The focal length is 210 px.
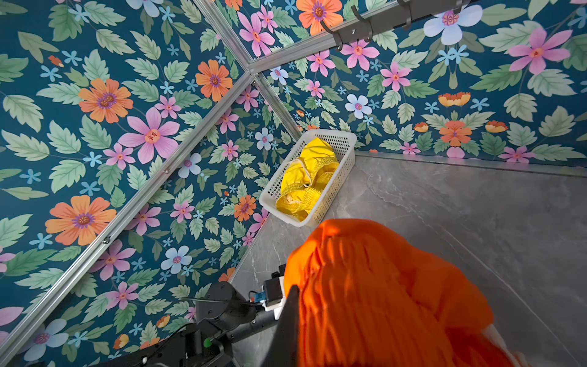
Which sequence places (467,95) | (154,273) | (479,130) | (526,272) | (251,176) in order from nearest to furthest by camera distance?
(526,272)
(467,95)
(479,130)
(154,273)
(251,176)

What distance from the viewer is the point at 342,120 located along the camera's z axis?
2.391ft

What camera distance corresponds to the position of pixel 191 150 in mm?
630

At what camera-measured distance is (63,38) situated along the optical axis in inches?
17.85

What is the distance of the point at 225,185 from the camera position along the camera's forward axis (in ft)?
2.521

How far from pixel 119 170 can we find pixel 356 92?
687mm

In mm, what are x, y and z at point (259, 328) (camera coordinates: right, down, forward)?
(-91, 270, 391)

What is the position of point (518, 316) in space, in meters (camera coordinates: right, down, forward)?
(0.369, 0.230, 0.358)

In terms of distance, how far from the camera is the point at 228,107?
2.295ft

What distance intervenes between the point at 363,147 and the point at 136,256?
0.808 m

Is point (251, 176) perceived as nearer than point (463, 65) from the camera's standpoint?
No

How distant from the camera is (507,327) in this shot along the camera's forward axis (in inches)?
14.06

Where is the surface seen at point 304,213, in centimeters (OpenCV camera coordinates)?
(-0.9, 11.3, 67.9)

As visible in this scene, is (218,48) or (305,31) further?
(218,48)

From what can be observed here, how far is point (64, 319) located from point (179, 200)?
0.359m

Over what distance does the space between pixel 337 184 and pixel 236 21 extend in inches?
22.46

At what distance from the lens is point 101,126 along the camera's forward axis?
51.4 centimetres

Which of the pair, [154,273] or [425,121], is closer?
[425,121]

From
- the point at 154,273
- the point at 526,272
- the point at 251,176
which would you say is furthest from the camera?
the point at 251,176

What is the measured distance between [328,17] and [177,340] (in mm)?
684

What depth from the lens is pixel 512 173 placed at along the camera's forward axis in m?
0.483

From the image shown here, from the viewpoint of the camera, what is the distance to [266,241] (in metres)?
0.771

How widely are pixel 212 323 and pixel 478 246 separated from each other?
0.545 meters
